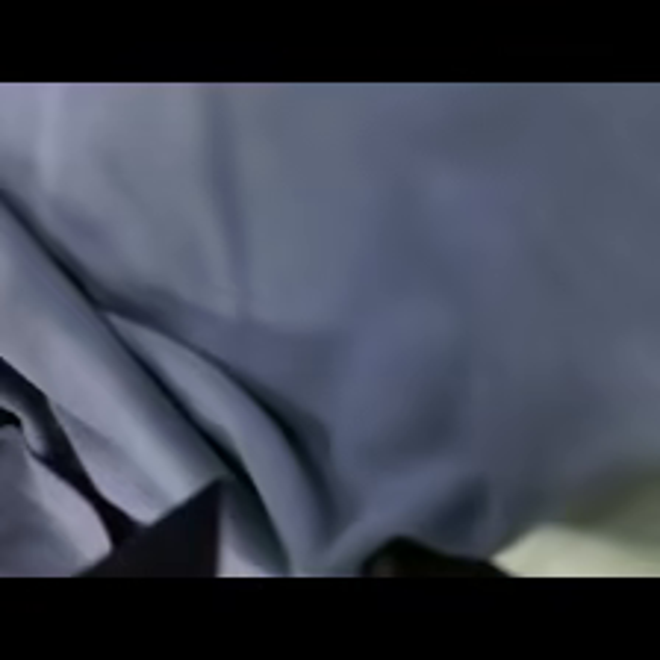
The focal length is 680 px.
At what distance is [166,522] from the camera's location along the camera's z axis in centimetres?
15.7
